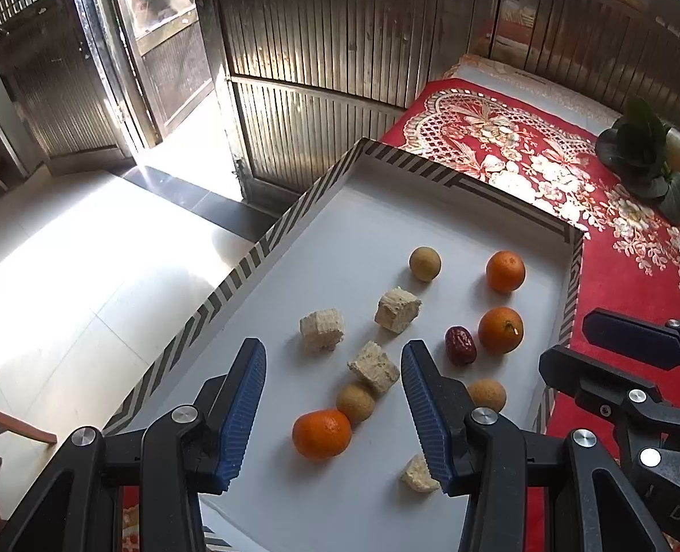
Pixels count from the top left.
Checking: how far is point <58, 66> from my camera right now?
around 107.9 centimeters
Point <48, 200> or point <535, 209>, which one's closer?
point <535, 209>
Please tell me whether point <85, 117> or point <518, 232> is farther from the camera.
point <85, 117>
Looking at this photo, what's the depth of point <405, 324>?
around 24.1 centimeters
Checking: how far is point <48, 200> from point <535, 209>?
around 228.6 centimeters
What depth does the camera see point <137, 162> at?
around 163.9 centimeters
